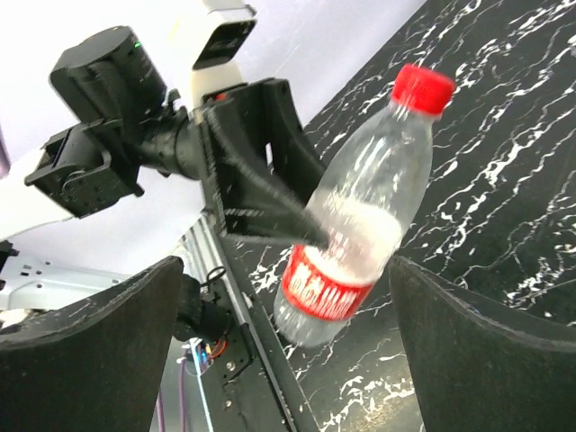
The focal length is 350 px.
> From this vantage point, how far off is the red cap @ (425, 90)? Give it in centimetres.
18.7 cm
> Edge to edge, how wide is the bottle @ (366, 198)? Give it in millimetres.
66 mm
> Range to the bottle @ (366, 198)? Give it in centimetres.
22.2 cm
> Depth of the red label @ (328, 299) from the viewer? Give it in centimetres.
25.5 cm
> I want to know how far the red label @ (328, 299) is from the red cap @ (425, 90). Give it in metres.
0.150 m
